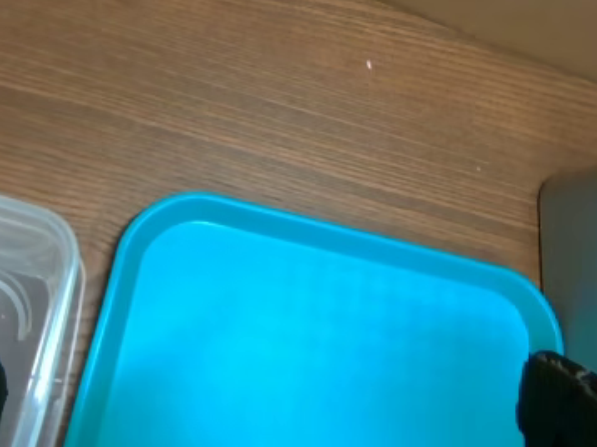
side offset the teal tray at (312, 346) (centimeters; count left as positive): -3
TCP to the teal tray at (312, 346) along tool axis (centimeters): 18
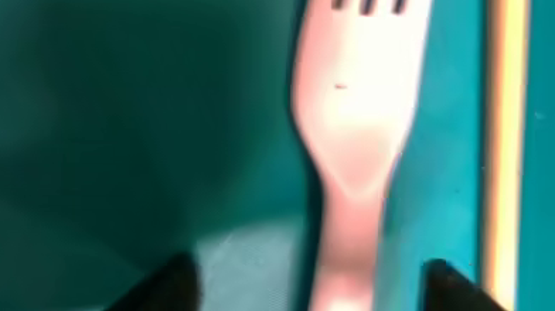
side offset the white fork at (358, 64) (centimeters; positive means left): -1
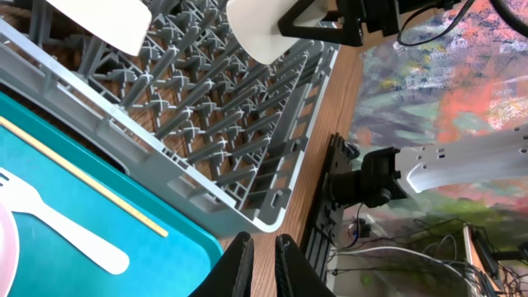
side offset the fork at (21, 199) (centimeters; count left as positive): +22
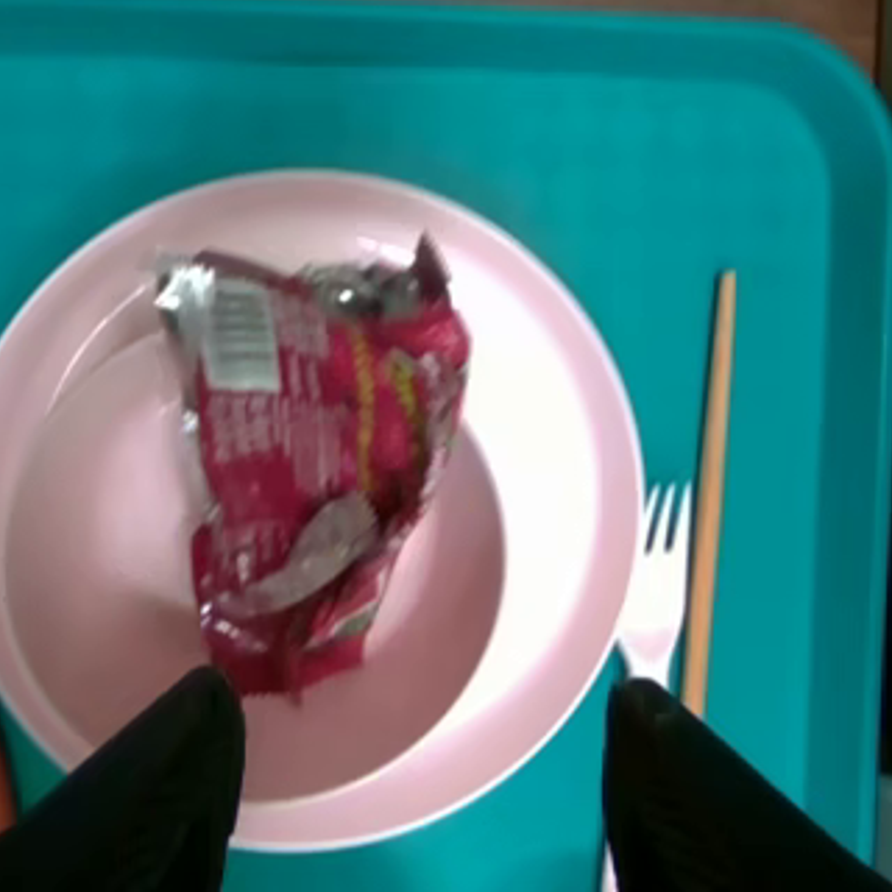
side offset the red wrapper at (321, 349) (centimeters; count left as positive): +2
